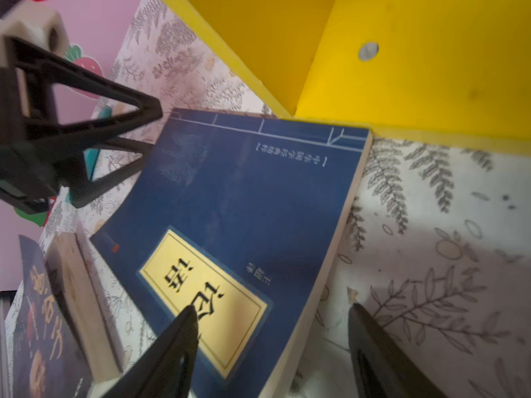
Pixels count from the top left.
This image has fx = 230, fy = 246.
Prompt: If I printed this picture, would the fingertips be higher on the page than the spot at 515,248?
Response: No.

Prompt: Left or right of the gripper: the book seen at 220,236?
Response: Left.

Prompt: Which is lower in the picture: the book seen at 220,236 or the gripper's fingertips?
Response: The gripper's fingertips.

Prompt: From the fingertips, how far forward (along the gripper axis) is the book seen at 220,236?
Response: 4.4 cm.

